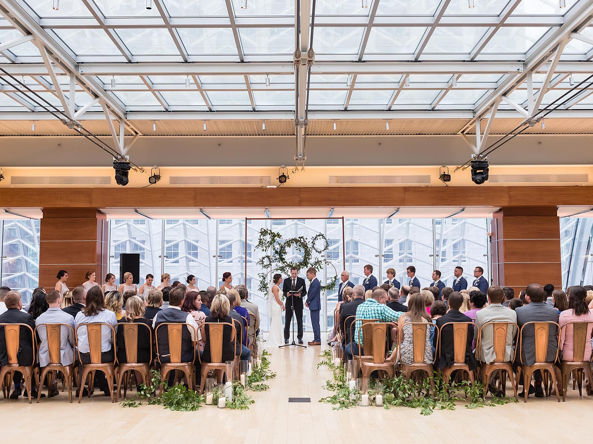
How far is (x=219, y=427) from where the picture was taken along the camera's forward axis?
4939mm

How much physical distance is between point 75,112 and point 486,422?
865 cm

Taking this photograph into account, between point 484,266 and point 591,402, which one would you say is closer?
point 591,402

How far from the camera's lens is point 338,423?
16.8 ft

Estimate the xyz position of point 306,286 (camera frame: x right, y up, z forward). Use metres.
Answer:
(0.24, -1.55, 12.63)

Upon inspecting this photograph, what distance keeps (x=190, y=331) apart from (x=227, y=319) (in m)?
0.45

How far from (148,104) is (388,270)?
5953 mm

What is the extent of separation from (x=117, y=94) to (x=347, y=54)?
14.4 feet

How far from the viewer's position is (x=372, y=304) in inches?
253

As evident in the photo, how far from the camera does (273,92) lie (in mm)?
9452

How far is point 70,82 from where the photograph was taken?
26.1 feet

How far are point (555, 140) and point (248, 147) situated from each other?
7184 millimetres

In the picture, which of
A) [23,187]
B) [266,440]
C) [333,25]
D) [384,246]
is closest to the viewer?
[266,440]

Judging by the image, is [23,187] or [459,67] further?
[23,187]

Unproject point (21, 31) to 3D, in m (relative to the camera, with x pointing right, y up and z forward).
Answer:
(-3.47, 2.41, 6.63)

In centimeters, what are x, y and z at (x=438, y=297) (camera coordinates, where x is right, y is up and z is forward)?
(278, -148, 1029)

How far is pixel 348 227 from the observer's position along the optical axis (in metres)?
15.1

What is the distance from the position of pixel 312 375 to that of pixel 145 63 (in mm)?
5276

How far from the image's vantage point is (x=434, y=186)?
12.4m

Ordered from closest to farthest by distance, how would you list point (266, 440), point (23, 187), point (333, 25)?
point (266, 440) < point (333, 25) < point (23, 187)

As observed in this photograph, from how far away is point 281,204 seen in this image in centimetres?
1246

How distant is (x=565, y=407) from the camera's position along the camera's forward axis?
5.66 m

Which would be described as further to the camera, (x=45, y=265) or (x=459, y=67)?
(x=45, y=265)
